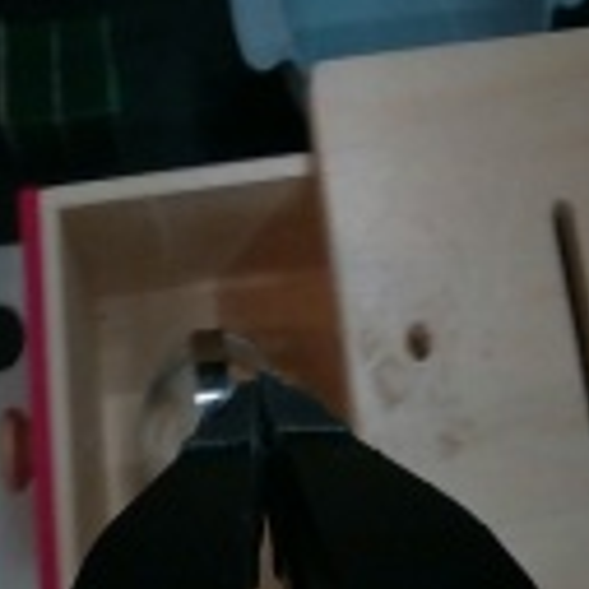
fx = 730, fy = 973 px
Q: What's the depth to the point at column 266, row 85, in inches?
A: Its depth is about 16.4 in.
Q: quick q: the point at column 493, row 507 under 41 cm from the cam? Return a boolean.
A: true
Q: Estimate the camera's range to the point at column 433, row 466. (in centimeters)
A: Estimated at 26.2 cm.
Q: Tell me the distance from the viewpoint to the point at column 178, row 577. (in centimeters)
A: 7.8 cm from the camera.
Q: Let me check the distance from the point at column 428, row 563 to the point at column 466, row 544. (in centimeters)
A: They're about 0.6 cm apart.
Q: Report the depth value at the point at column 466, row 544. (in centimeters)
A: 8.5 cm or so.
